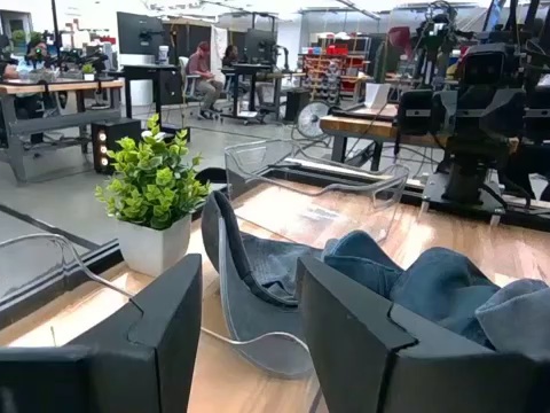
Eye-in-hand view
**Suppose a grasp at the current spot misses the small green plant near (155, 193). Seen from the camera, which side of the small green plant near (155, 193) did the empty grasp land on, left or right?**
right

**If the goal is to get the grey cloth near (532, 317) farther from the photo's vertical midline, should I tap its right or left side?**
left

